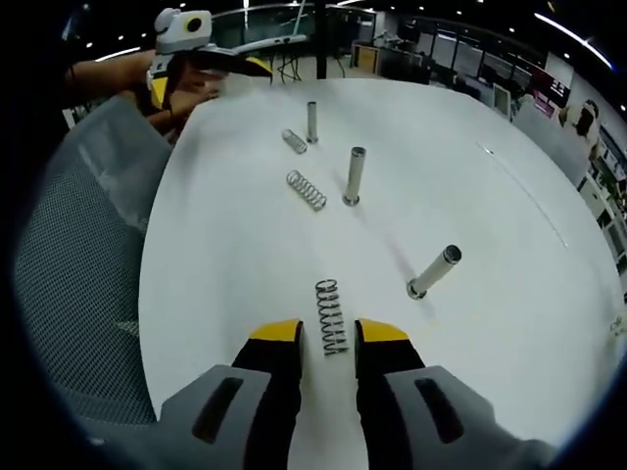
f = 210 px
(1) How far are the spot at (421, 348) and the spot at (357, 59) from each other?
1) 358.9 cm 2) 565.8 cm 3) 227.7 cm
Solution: 2
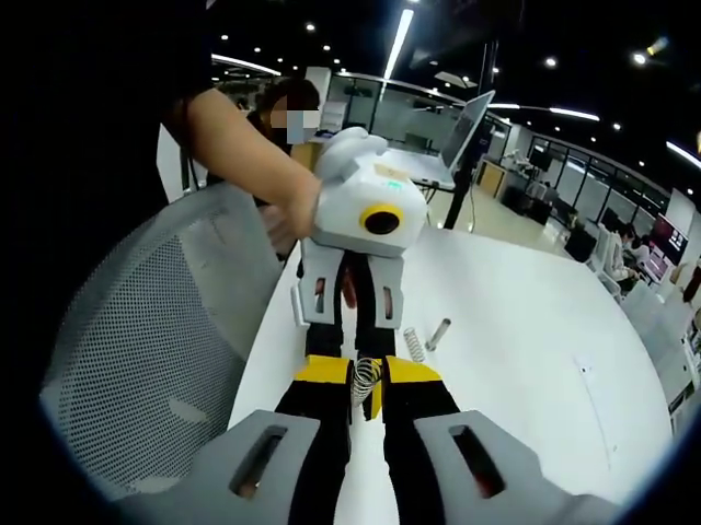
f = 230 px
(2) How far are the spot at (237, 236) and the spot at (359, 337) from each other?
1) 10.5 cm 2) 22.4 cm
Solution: 2
